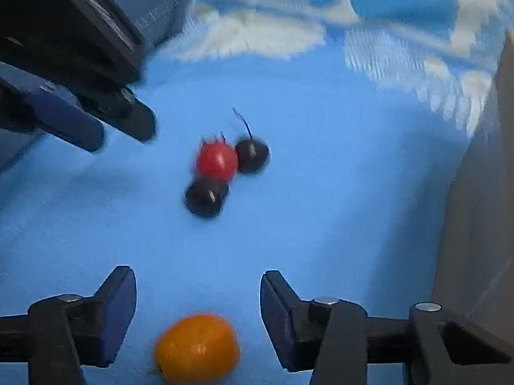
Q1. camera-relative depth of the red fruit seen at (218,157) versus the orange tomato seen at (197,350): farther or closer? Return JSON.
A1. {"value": "farther"}

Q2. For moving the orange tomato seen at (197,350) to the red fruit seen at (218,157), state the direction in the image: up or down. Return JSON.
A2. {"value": "up"}

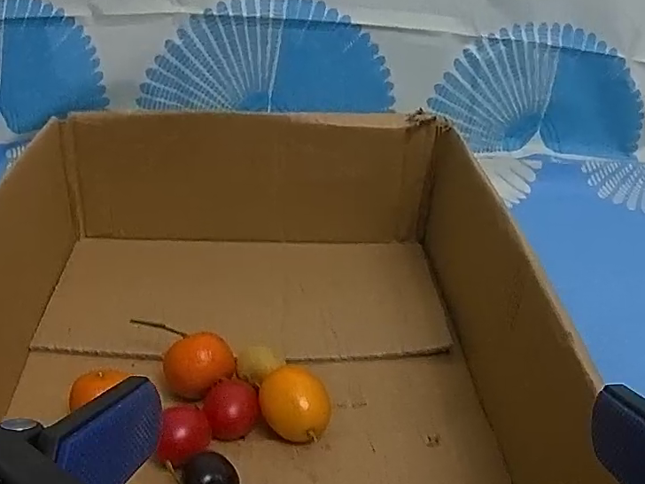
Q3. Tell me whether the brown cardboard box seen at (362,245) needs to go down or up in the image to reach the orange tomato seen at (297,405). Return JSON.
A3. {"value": "down"}

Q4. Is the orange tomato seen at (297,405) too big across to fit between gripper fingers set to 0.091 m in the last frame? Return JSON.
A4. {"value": false}

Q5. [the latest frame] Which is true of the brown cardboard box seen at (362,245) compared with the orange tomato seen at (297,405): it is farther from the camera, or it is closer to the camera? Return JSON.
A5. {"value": "farther"}

